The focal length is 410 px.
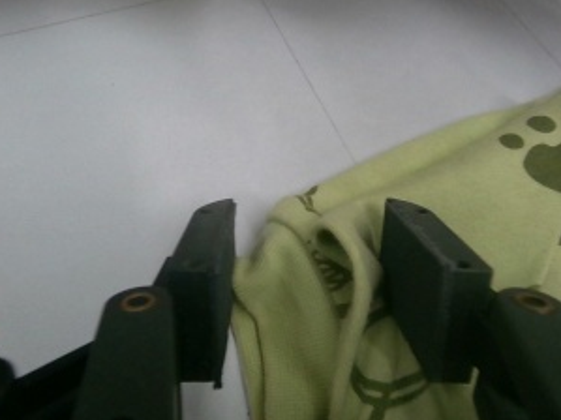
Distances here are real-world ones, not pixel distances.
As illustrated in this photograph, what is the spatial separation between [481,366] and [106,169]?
10.9 cm

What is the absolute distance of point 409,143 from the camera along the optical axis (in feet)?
0.430

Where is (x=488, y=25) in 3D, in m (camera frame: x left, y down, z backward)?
(-0.081, -0.072, -0.160)

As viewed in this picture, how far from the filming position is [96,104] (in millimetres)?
133

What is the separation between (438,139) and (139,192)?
9.5cm

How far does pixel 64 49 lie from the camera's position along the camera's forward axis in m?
0.141

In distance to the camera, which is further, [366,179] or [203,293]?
[366,179]

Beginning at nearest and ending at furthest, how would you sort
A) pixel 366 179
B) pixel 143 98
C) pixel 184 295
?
pixel 184 295, pixel 366 179, pixel 143 98

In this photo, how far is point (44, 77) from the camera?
0.135m

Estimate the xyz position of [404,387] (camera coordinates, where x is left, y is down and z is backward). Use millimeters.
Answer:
(-25, 35, -81)

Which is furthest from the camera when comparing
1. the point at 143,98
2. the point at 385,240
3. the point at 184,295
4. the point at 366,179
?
the point at 143,98

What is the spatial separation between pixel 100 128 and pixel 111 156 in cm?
1.2

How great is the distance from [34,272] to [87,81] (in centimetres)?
6.7

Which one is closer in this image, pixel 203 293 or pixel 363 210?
pixel 203 293

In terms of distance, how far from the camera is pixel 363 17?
0.515ft

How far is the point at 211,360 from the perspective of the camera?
0.069 metres

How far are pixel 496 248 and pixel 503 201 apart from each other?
0.041 ft

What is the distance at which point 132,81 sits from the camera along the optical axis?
13.7 centimetres

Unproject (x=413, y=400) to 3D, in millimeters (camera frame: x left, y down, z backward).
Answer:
(-26, 38, -81)

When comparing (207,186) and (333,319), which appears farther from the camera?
(207,186)

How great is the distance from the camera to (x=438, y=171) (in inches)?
4.15

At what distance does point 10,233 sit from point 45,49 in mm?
69

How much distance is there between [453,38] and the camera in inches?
6.11
